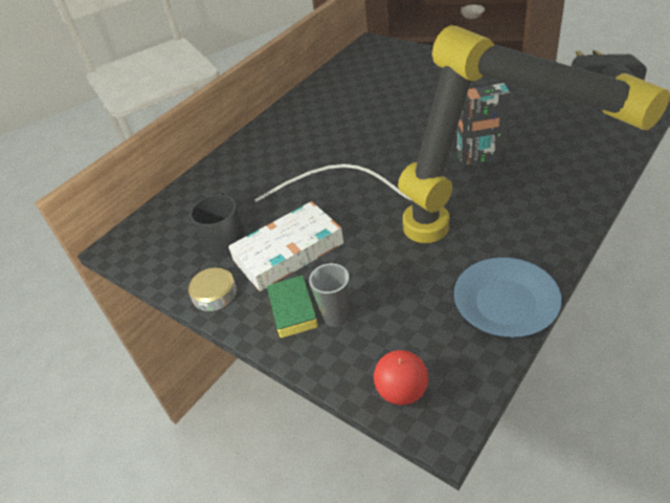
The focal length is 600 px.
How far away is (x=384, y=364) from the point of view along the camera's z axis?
91.1 cm

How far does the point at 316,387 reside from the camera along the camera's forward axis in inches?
38.56

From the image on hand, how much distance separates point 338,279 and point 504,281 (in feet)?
0.982

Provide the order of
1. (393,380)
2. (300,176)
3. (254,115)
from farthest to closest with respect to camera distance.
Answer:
1. (254,115)
2. (300,176)
3. (393,380)

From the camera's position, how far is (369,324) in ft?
3.465

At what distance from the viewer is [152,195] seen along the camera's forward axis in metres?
1.394

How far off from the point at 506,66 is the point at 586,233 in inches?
14.66

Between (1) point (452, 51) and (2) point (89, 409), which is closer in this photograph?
(1) point (452, 51)

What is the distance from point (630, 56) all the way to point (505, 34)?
1.061 m

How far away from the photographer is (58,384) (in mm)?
1931

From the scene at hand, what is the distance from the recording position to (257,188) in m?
1.370

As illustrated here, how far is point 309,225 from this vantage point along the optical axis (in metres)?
1.193

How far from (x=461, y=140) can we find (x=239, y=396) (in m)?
1.016

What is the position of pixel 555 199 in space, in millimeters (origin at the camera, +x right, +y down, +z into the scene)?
(446, -105, 1220)

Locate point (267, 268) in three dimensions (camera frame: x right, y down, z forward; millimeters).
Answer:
(-126, 32, 1123)

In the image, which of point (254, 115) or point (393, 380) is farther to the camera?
point (254, 115)

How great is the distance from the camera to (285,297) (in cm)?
108.7

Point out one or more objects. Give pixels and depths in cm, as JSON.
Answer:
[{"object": "cup", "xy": [335, 300], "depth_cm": 100.0}, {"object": "plate", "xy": [507, 297], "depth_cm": 105.5}, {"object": "box", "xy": [286, 245], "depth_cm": 116.1}, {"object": "sponge", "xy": [292, 306], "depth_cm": 106.9}]
